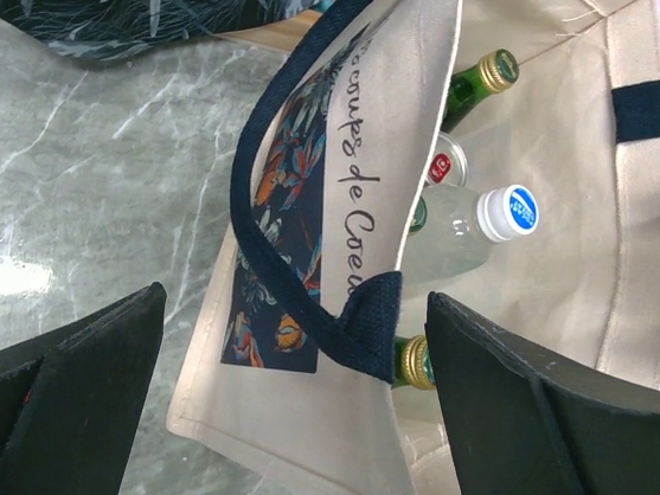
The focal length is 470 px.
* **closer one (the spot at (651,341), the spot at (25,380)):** the spot at (25,380)
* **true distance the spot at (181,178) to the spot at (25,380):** 32 cm
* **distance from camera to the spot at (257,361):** 28 cm
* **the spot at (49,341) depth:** 9 cm
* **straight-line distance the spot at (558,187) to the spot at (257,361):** 23 cm
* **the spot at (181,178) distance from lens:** 38 cm
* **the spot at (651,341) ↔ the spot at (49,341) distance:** 28 cm
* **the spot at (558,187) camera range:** 32 cm
